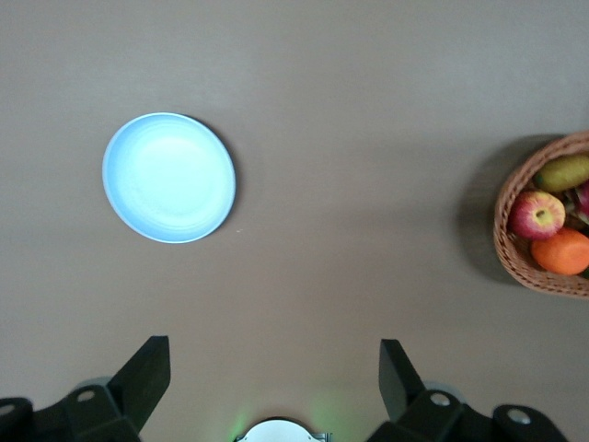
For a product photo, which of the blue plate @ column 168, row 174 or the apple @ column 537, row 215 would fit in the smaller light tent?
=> the apple
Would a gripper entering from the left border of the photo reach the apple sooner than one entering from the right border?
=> no
